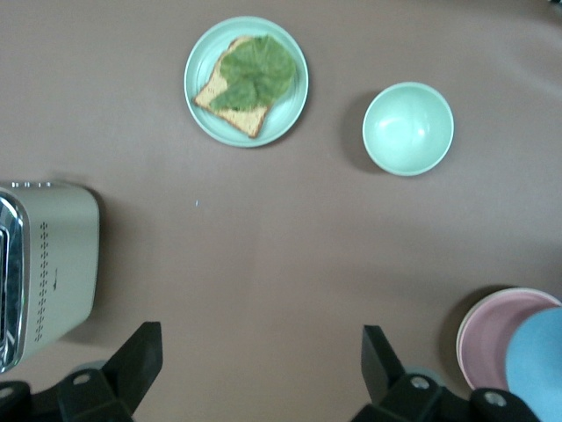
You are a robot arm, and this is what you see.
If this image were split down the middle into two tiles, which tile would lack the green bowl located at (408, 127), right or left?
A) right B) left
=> B
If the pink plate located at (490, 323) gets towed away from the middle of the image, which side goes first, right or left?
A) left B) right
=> B
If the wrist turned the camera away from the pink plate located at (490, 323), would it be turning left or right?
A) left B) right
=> A
